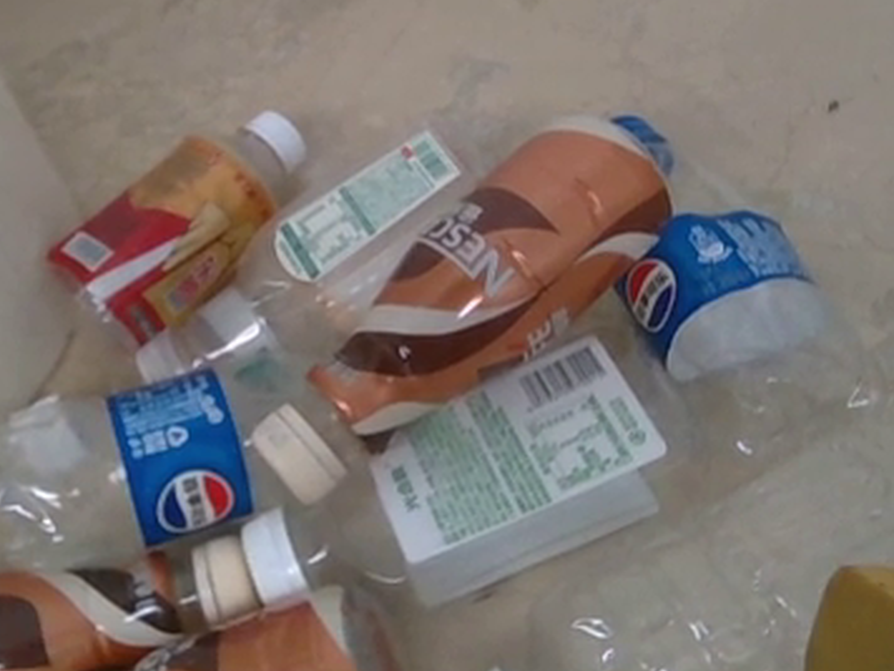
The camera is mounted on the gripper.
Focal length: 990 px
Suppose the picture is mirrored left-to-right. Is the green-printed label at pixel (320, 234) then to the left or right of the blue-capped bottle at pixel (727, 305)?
Right.
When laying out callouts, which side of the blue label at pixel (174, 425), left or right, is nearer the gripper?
Right.
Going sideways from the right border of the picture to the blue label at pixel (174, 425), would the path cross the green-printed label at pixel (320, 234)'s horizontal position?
Yes.
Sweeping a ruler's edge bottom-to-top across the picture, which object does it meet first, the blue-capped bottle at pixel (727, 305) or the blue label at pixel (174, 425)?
The blue label.
